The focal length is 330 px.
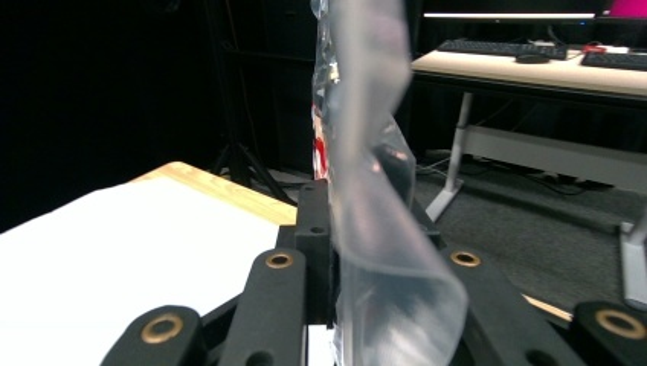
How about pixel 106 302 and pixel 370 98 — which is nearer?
pixel 370 98

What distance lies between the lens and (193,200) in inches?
23.72

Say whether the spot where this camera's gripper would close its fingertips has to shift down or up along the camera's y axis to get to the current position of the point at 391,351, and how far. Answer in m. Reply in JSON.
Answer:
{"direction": "down", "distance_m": 0.027}

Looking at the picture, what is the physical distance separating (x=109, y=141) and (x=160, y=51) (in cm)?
43.0

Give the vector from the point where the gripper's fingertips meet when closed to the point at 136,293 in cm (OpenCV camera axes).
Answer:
(-24.8, 13.6, 31.1)

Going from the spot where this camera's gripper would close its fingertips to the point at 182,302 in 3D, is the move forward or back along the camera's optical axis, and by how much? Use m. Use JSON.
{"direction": "forward", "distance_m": 0.299}

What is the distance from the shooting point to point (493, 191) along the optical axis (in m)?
1.76

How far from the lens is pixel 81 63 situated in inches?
46.12

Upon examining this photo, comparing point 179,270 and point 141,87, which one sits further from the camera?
point 141,87

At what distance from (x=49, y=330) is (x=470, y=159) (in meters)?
2.05

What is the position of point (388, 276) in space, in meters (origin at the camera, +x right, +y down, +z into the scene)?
(0.014, 0.020, 0.069)

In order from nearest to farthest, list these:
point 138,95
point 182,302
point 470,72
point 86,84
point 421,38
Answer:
1. point 182,302
2. point 470,72
3. point 86,84
4. point 138,95
5. point 421,38

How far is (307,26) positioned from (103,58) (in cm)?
82.6

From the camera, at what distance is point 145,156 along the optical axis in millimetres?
1470

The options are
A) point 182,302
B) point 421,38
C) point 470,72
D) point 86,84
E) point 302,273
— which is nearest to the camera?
point 302,273

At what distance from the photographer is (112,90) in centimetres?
128.2

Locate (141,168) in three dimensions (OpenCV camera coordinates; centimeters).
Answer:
(-80.8, -6.3, 146.9)

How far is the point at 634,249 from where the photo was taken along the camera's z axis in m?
1.34

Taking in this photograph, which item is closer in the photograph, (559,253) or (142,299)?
(142,299)

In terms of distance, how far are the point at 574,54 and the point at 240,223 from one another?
1.30m

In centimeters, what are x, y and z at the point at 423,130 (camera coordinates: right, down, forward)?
(61.0, -31.8, 201.3)

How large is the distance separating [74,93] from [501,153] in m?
1.77

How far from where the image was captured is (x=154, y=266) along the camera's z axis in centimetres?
46.5

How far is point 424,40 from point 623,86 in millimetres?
895

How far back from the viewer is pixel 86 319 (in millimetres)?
393

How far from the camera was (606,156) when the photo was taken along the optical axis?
1.32m

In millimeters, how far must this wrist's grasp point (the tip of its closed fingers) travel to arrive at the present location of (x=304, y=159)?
1778
